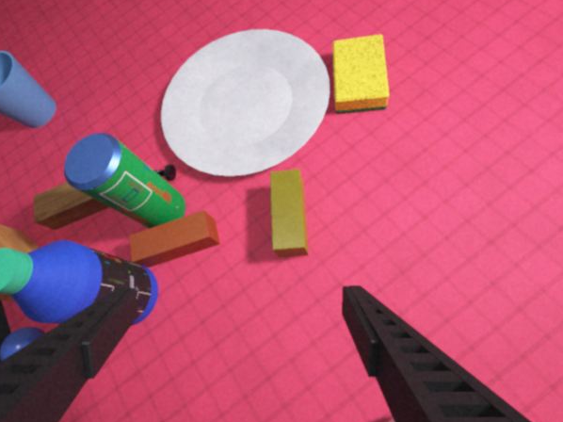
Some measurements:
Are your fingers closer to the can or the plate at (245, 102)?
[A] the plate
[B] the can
B
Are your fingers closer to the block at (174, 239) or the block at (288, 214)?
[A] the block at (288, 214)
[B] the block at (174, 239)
A
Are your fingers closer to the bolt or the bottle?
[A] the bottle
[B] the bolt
A
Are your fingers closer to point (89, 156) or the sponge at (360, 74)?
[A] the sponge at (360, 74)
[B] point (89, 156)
B
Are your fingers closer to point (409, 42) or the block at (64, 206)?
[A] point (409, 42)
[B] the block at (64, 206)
B
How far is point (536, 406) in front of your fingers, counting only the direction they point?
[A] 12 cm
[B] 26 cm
A
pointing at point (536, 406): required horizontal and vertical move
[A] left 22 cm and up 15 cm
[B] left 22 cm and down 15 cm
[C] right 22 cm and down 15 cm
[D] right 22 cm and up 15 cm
C
